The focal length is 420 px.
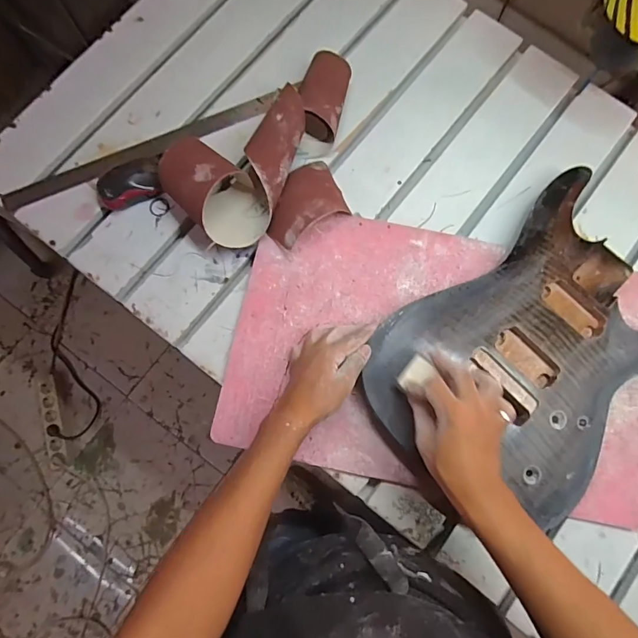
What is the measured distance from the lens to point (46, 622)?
120.1 cm

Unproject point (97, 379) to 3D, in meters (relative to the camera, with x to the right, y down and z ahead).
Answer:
(-0.697, 0.191, 1.352)

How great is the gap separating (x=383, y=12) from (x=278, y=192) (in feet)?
1.22

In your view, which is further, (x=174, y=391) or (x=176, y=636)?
(x=174, y=391)

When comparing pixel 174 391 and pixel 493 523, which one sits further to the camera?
pixel 174 391

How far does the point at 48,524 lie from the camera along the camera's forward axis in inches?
49.22

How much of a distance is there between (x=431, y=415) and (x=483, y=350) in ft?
0.41

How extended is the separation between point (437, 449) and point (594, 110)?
562 millimetres

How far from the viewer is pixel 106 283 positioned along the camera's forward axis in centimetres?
58.6

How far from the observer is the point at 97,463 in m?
1.30

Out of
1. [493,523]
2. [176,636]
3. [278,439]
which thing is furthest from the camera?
[278,439]

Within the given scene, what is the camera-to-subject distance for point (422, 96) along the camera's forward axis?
0.64 m

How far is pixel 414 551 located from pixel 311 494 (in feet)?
2.57

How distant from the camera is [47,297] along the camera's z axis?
141.1 centimetres

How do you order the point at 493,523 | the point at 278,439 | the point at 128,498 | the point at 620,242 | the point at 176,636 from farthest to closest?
the point at 128,498 → the point at 620,242 → the point at 278,439 → the point at 493,523 → the point at 176,636

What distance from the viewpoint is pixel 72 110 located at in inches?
25.70

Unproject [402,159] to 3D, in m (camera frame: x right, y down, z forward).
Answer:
(0.122, -0.232, 0.619)

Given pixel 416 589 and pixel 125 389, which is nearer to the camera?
pixel 416 589

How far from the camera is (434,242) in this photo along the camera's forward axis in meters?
0.58

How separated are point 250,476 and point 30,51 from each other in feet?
5.78

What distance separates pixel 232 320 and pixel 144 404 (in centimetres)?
91.3

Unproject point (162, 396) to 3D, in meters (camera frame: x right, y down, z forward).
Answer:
(-0.494, 0.247, 1.342)

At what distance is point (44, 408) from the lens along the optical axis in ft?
4.23
